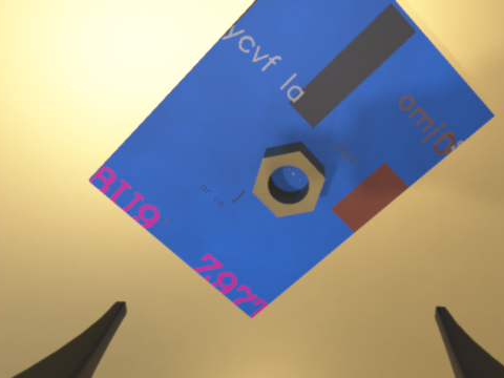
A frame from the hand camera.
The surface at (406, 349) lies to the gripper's right.
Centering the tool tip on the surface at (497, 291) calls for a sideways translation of 0.119 metres to the right.
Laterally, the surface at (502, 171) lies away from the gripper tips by 0.112 metres to the right.
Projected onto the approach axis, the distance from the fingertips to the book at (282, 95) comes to 0.118 metres.
